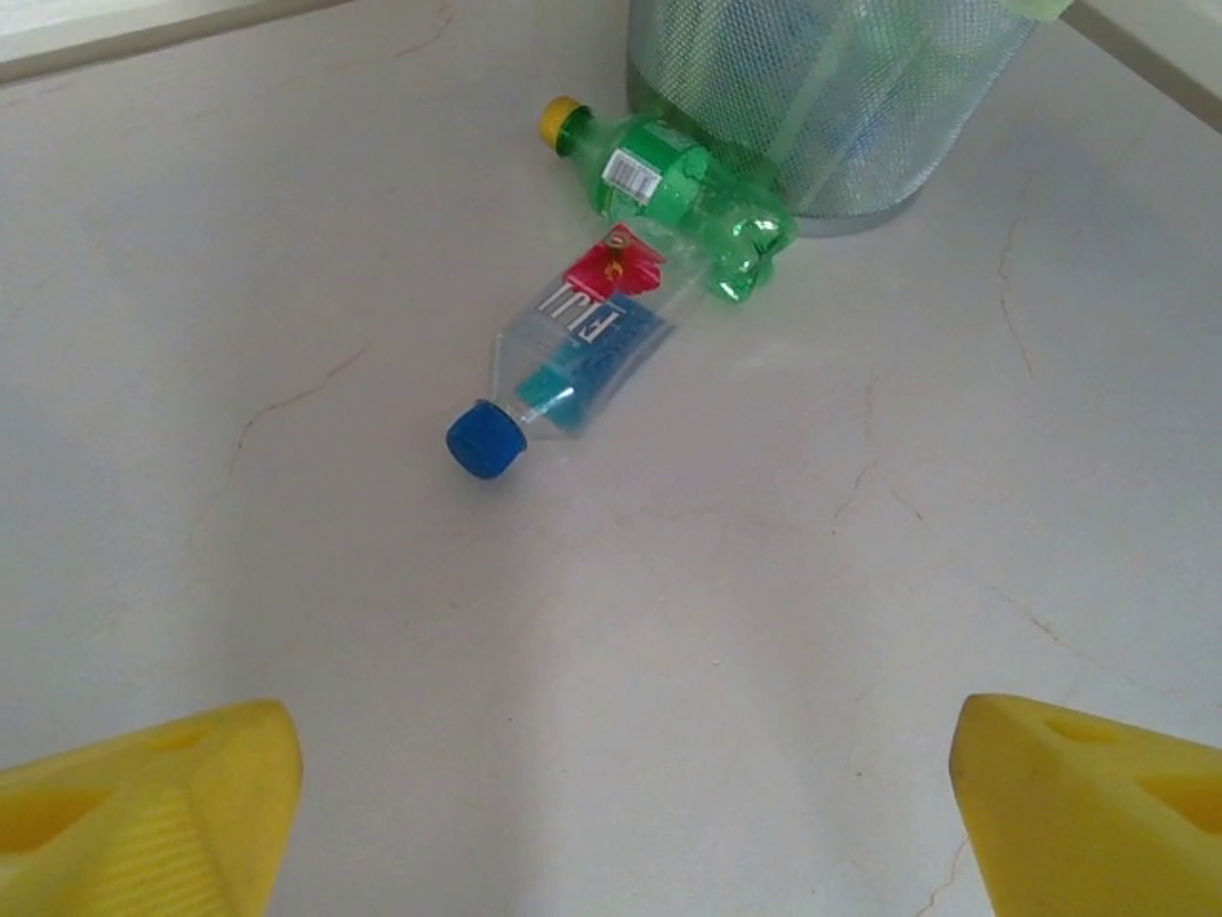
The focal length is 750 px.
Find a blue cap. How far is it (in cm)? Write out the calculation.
Position in the image: (485, 440)
Edges: (461, 417), (509, 464)
Span in the image = sqrt((509 - 461)^2 + (464 - 417)^2) = 67 px
Real span ≈ 3.0 cm
Depth = focal length * real span / span in the image = 750 * 3.0 / 67 = 33.6 cm
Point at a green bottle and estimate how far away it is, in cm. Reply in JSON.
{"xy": [638, 167], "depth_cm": 39.8}
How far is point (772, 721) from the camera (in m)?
0.32
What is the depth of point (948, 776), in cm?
31.7
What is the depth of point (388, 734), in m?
0.30
